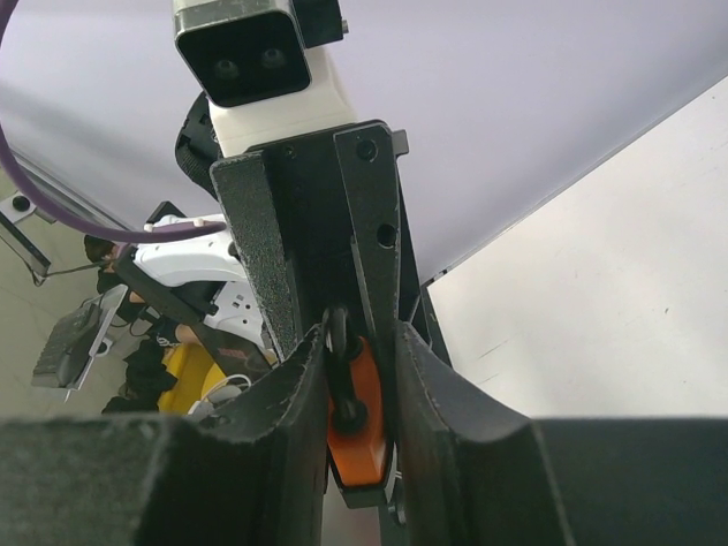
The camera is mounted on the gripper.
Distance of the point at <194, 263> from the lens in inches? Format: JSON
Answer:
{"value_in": 16.5}
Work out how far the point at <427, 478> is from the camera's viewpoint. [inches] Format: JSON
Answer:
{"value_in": 2.7}
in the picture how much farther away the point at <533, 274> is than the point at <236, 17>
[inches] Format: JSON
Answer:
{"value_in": 20.8}
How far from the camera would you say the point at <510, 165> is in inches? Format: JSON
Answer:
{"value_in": 31.2}
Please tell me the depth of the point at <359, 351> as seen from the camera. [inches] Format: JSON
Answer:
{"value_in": 5.9}
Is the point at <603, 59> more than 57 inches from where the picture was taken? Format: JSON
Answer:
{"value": false}
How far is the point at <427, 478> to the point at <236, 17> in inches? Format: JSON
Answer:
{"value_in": 5.9}
